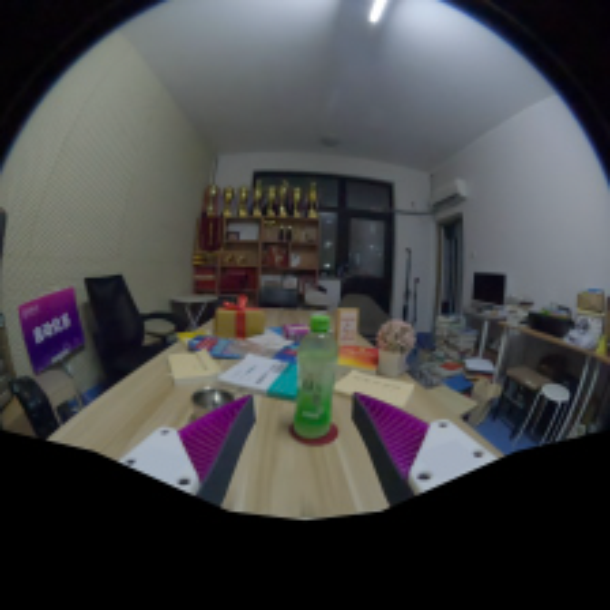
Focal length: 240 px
How much farther into the scene does point 241,290 lie than point 379,453 (feet)? Number only.
10.3
What is the distance between the spot at 319,325 and the pale wooden tabletop at 300,477, measured point to point (feet)? Number only.
0.7
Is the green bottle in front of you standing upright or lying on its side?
The green bottle is standing upright.
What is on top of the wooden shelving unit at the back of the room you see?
A row of gold-coloured trophies is on top of the shelving unit.
Say which is nearer to the lens: point 442,352 or the spot at 319,325.
spot at 319,325
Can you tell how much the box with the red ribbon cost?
No, I can't tell its price from the photo.
checking depth order, the pale wooden tabletop at 300,477 or point 200,265 nearer the camera?
pale wooden tabletop at 300,477
